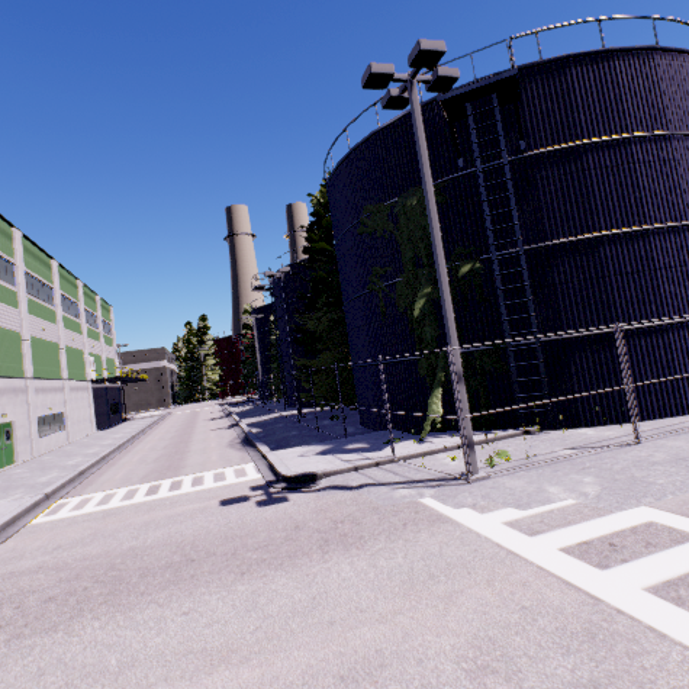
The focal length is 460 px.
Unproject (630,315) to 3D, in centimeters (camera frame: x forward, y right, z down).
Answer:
(1477, 911, -95)

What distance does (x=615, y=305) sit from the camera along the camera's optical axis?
14.8m

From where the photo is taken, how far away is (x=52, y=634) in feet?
21.8

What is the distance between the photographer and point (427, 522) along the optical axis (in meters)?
8.88

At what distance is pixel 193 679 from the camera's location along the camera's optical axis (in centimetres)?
519

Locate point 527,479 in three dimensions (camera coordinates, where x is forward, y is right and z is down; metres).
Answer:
(10.33, 4.03, 2.95)

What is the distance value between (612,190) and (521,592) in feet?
45.1

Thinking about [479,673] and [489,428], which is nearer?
[479,673]

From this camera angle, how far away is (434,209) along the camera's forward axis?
11.2m

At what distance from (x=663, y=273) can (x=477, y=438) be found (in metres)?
8.01

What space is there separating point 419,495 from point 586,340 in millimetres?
8290

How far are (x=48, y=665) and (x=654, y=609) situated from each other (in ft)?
23.6

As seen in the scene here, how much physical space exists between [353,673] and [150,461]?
63.3 ft

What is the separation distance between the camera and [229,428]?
32089 millimetres

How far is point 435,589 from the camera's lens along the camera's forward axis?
251 inches

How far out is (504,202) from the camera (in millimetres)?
15646

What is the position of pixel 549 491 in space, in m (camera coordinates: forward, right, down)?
(9.41, 4.10, 2.91)

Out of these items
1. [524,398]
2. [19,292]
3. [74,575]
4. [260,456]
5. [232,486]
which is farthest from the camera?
[19,292]

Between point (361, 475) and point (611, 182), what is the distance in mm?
12290

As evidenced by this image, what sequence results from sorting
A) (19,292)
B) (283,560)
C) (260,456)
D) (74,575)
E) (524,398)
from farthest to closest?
(19,292) > (260,456) > (524,398) > (74,575) > (283,560)

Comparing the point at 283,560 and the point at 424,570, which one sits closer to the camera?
the point at 424,570

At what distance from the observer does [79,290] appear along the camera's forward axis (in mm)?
45616

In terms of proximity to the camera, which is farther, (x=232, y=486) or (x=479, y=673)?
(x=232, y=486)
